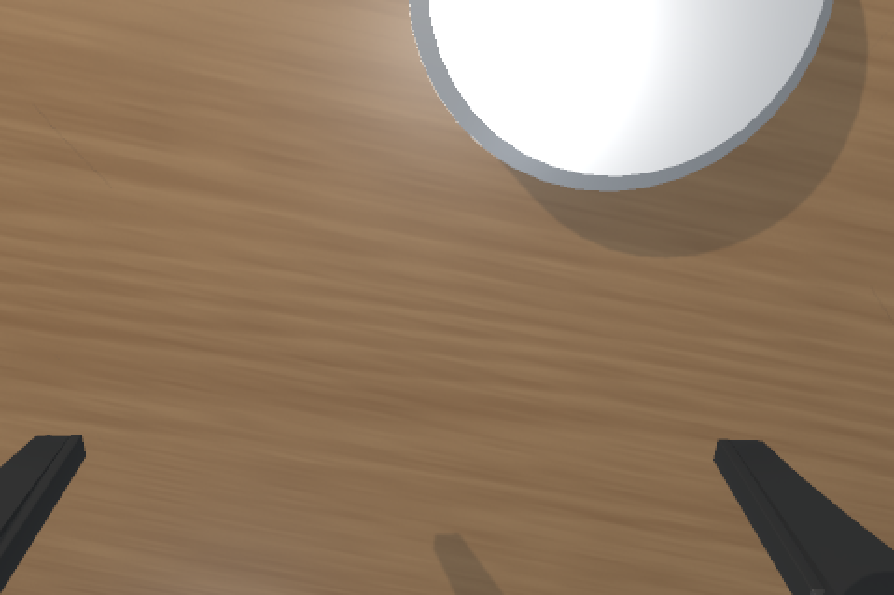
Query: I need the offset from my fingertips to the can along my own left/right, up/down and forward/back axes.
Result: Move 1.7 inches right, 2.2 inches up and 2.3 inches forward.
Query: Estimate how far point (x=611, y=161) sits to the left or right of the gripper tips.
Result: My estimate is 1.7 inches right.
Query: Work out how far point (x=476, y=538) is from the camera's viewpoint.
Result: It's roughly 8.5 inches from the lens.
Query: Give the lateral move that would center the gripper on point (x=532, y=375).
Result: Looks like 1.4 inches right.
